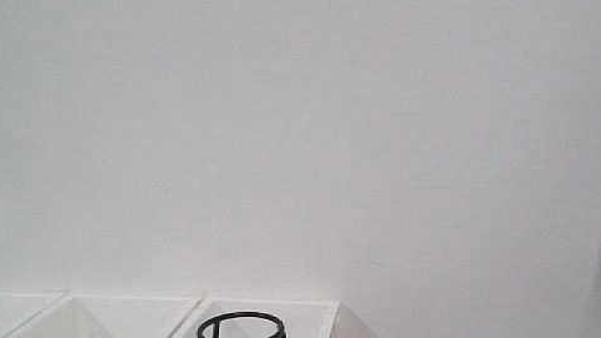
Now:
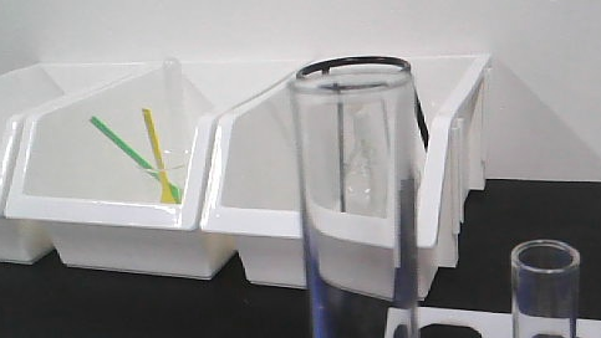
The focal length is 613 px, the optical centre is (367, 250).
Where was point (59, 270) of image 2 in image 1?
out of view
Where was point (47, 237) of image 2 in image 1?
out of view
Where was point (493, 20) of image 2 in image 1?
[339, 279]
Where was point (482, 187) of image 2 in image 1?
out of view
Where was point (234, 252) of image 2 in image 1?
out of view
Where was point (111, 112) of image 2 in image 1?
out of view
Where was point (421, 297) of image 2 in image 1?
out of view
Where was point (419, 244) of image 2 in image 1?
out of view
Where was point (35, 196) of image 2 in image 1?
out of view
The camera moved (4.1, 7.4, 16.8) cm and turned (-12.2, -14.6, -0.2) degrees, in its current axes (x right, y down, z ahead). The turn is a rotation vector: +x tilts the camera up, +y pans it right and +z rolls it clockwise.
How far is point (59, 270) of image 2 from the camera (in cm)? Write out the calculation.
Same point in image 1: out of view, so can't triangulate
Depth ≈ 47.2 cm
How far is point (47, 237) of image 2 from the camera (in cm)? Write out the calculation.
Same point in image 1: out of view, so can't triangulate
Depth ≈ 49.4 cm
